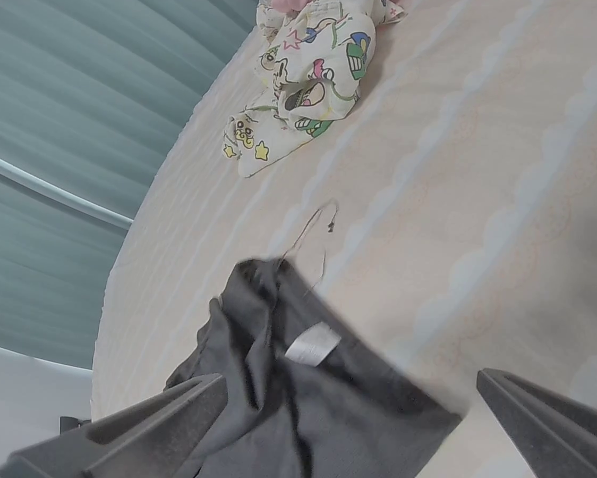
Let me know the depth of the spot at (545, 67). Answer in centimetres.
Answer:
11.3 centimetres
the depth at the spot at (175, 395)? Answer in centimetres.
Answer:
7.4 centimetres
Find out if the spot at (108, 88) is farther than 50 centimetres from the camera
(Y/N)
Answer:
Y
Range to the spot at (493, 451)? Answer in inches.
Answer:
3.1 inches
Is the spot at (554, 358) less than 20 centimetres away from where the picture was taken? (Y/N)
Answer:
Y
